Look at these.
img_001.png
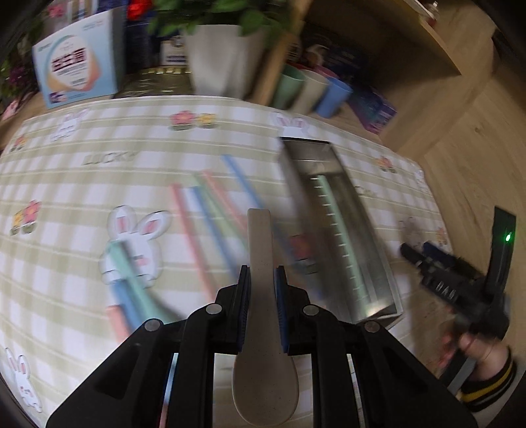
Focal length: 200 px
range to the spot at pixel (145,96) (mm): 301
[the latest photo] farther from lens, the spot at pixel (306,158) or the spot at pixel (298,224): spot at pixel (306,158)
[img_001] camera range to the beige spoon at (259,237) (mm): 136
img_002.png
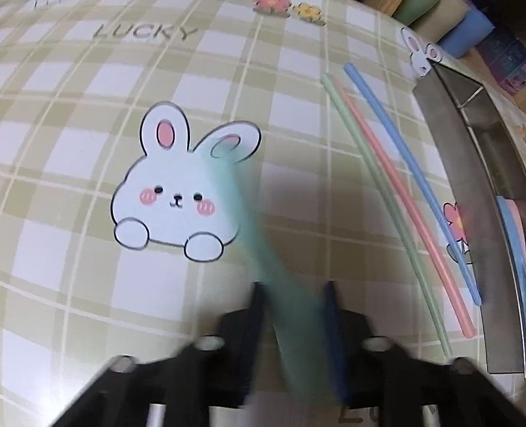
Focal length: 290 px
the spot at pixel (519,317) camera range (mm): 125
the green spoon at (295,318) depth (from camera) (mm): 134
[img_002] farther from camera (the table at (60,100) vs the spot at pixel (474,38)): spot at pixel (474,38)
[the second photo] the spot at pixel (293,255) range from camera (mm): 150
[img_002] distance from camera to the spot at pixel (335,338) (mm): 83
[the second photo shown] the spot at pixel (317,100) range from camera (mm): 199
